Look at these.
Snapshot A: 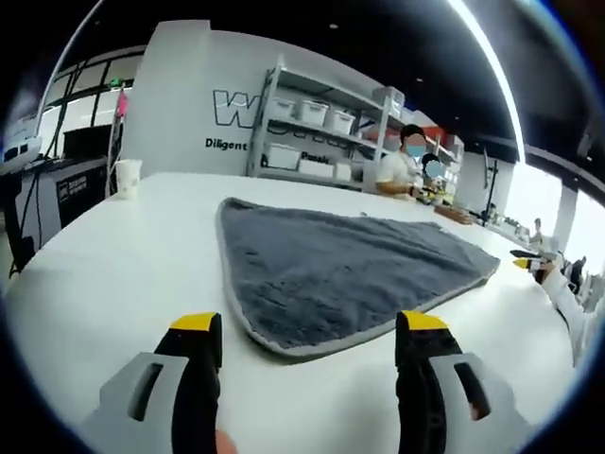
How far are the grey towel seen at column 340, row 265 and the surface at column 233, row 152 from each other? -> Approximately 245.7 cm.
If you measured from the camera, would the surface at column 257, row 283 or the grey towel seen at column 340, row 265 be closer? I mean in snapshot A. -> The surface at column 257, row 283.
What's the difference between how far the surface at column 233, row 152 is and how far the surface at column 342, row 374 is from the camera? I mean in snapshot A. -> Approximately 217.0 cm.
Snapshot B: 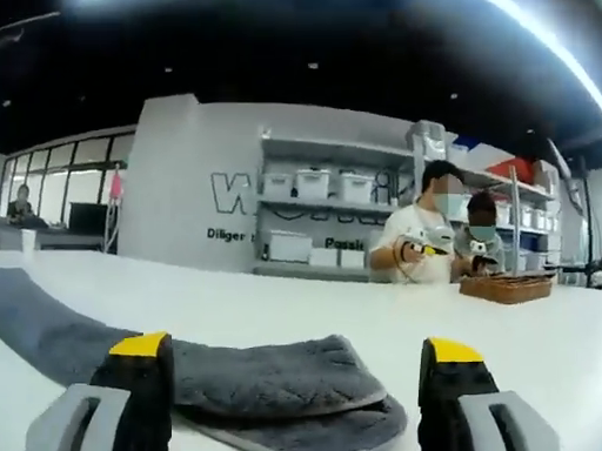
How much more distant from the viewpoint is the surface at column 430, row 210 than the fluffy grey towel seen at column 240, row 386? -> Approximately 105.4 cm.
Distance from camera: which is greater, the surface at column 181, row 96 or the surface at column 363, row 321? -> The surface at column 181, row 96.
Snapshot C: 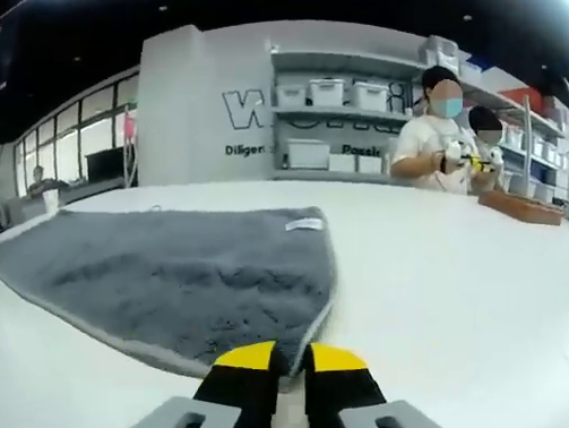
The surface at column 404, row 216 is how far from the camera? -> Approximately 44.2 cm.
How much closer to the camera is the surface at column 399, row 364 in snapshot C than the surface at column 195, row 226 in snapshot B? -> 253.3 cm.
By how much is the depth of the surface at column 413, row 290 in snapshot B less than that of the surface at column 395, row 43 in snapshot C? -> 130.4 cm.
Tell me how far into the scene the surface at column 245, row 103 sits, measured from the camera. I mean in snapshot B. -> Approximately 281.0 cm.
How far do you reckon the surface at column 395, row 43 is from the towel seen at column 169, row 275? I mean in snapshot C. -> Approximately 322.7 cm.
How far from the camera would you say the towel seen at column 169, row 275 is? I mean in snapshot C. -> Approximately 19.6 cm.
